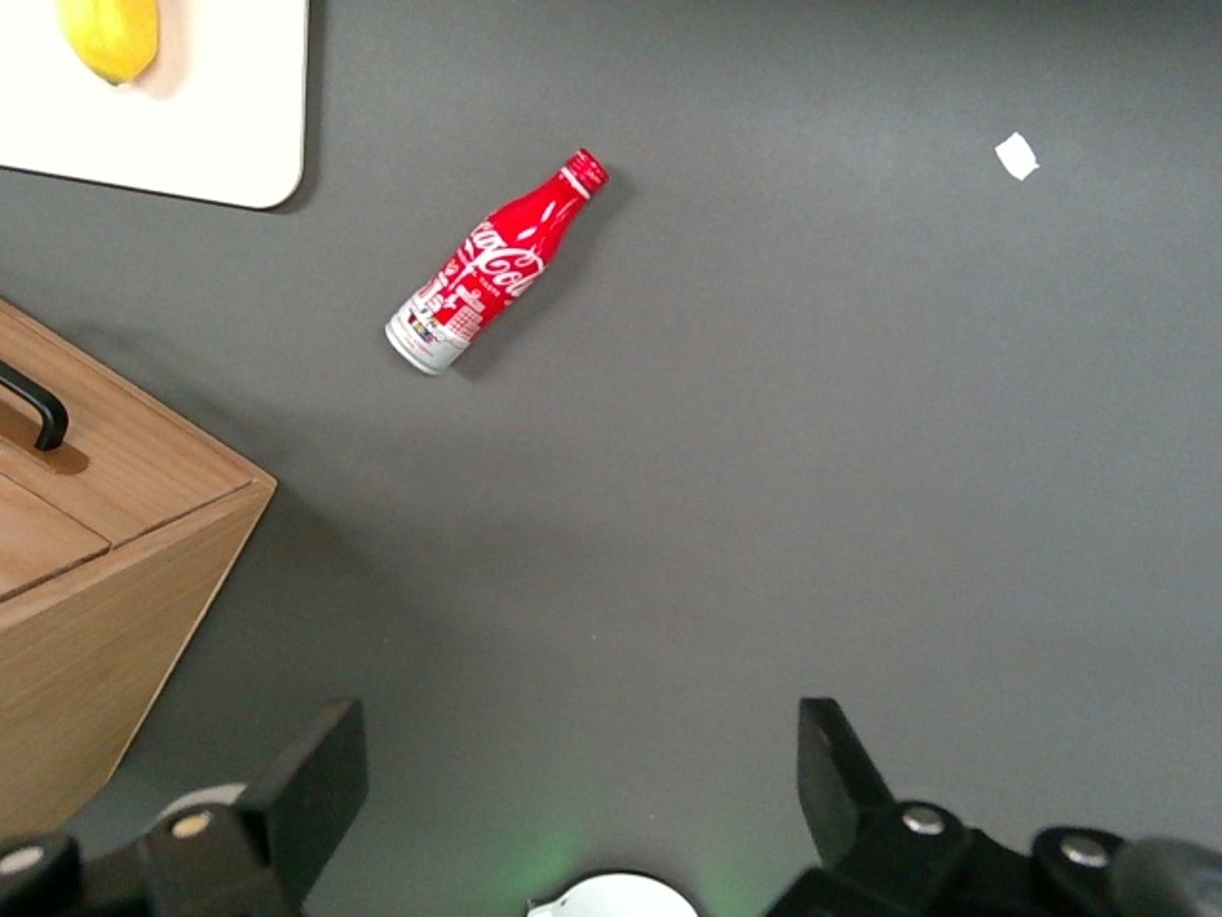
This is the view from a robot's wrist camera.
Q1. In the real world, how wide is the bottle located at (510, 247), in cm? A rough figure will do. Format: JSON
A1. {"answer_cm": 5}

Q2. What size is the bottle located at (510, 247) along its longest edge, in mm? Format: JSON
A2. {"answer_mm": 185}

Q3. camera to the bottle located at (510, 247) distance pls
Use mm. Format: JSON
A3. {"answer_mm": 485}

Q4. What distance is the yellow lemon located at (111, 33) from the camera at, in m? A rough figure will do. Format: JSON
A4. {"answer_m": 0.48}

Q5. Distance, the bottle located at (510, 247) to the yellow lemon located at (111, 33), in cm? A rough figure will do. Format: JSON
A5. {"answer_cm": 30}

